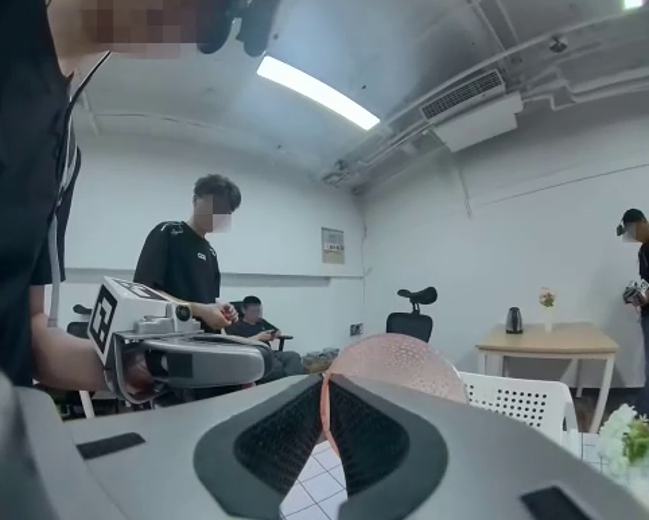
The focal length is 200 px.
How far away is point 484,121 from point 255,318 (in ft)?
10.91

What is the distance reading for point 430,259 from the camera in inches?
104.05

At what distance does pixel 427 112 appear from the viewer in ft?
5.84

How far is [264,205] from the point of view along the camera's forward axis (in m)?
2.74

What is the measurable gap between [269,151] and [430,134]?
2.29 metres

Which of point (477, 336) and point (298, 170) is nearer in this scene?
point (477, 336)

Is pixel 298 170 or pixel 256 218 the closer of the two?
pixel 256 218

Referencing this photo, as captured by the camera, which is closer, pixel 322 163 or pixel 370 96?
pixel 370 96

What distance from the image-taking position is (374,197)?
3.58 m

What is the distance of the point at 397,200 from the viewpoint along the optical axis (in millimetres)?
3162

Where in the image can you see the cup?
(399,361)

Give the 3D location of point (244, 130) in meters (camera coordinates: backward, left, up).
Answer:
(-2.400, 1.057, 1.743)

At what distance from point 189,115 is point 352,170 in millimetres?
2418

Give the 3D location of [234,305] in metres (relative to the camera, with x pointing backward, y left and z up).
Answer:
(-2.165, 1.022, -0.501)

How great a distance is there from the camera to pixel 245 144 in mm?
2536

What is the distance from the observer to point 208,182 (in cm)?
88.6

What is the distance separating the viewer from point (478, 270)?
6.862 feet

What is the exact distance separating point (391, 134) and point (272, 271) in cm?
244.5
